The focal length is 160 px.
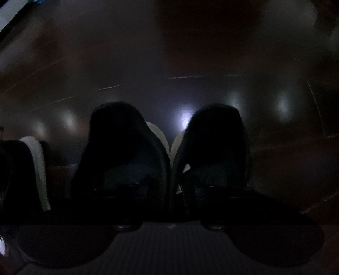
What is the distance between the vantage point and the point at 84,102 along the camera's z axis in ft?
0.712

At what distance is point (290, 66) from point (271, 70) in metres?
0.066

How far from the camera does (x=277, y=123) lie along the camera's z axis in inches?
7.85

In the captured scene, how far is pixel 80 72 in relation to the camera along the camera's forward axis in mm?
228

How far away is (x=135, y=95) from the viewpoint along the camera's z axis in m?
0.216

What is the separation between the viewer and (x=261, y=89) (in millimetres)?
211

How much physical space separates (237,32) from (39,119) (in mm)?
408

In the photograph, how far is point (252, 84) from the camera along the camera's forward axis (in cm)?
21.2

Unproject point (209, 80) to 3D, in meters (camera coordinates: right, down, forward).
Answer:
(0.058, -0.091, 0.216)

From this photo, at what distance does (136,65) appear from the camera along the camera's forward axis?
8.87 inches

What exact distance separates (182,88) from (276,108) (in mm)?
150

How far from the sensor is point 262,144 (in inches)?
7.66

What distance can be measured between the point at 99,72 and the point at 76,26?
206 mm

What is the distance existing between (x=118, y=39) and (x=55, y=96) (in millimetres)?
156

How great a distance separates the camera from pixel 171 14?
25.0cm

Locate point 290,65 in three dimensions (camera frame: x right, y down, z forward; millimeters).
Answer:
(241, -156, 222)

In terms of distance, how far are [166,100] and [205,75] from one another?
0.237ft

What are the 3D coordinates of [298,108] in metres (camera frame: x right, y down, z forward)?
(0.220, -0.061, 0.203)
